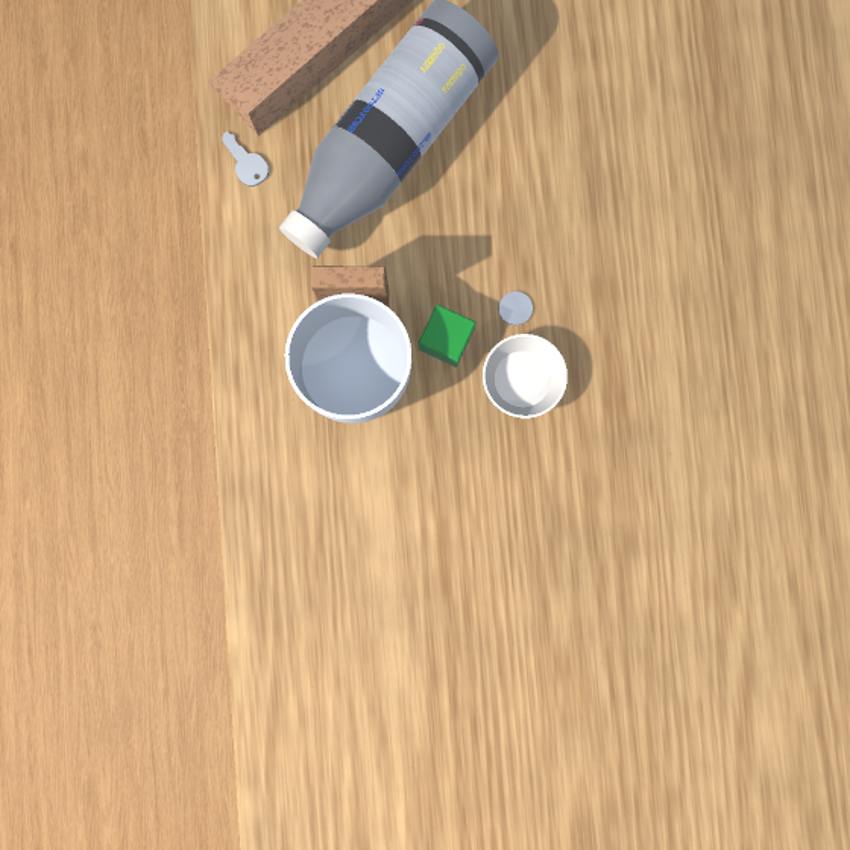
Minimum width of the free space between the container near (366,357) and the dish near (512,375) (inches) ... 2
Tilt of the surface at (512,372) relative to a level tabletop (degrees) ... 0
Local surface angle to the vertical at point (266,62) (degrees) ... 53
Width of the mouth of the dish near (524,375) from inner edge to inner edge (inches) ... 2
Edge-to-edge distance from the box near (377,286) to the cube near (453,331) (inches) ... 1
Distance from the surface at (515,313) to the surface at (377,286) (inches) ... 4
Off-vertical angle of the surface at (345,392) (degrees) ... 90
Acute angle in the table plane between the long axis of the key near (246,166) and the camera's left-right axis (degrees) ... 54
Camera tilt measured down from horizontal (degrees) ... 85
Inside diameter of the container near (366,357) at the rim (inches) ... 3
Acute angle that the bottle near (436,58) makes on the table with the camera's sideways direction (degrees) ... 53
